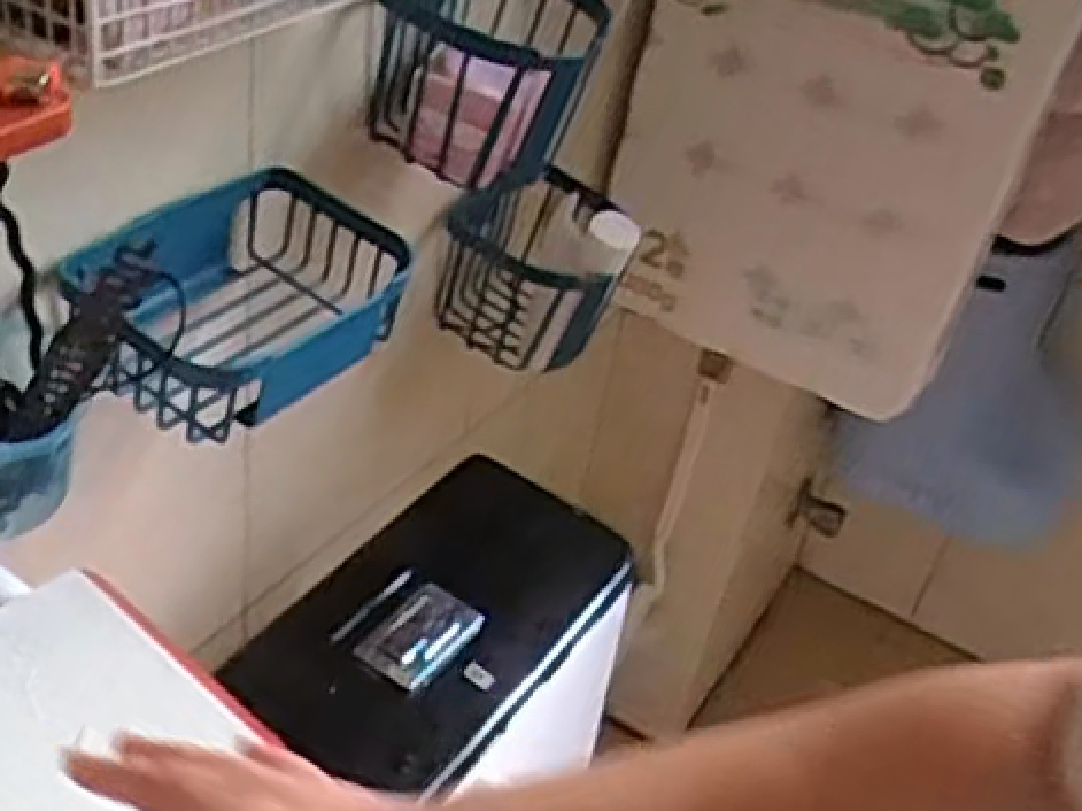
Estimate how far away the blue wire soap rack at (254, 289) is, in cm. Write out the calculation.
Opposite edges: (101, 387), (401, 235)
Physical size ≈ 18.5 cm
Size in the image = √((401 − 101)² + (387 − 235)²) = 336 px
Focal length ≈ 1290 px
Depth = focal length × physical size / size in the image = 1290 × 18.5 / 336 = 71.0 cm
